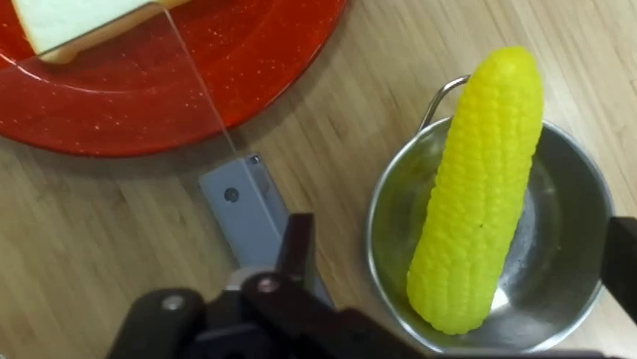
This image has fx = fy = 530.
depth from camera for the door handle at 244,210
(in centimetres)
about 24.0 cm
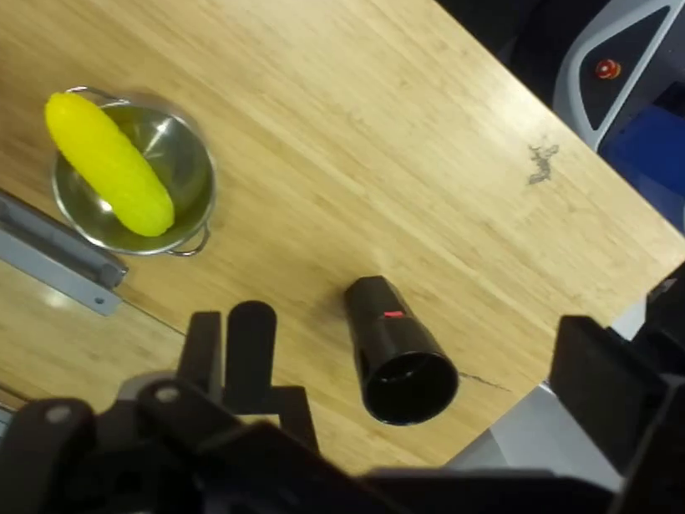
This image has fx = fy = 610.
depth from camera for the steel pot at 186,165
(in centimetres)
about 48.4 cm
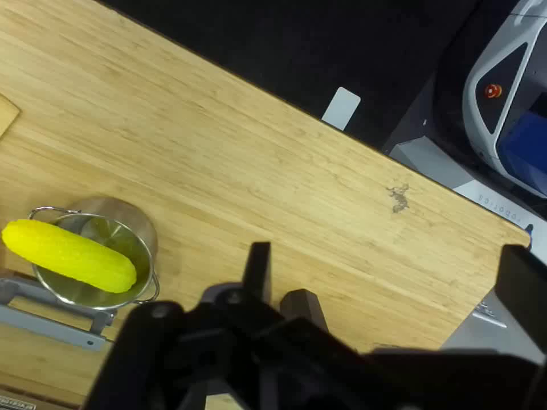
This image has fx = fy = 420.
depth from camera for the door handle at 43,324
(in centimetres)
about 48.7 cm
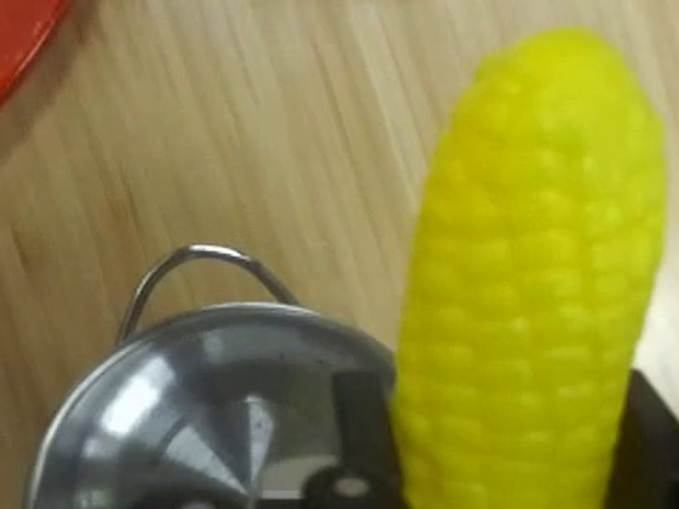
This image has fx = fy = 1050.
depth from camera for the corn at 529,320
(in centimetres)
about 14.0 cm
